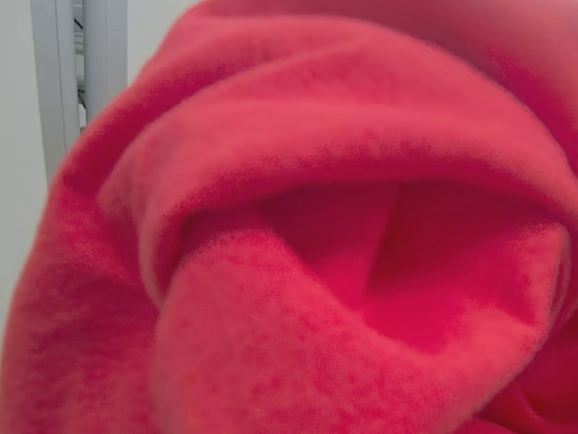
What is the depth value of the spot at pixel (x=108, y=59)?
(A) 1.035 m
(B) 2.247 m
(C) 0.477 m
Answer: C
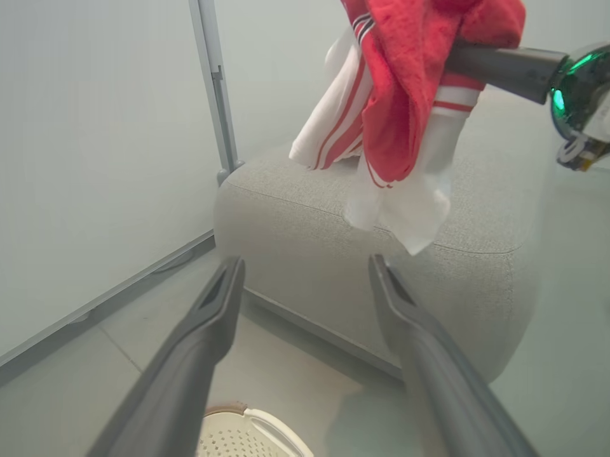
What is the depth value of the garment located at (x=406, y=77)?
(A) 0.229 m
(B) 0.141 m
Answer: B
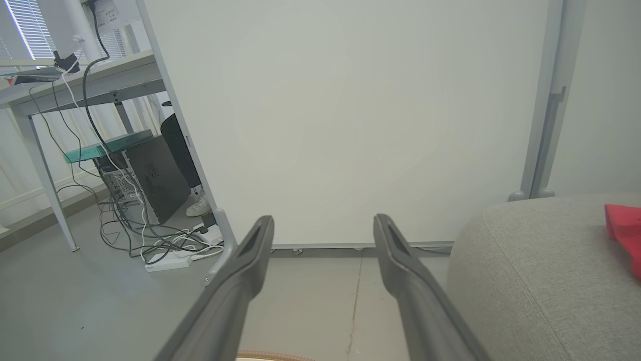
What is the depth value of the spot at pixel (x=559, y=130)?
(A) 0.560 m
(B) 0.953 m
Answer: A
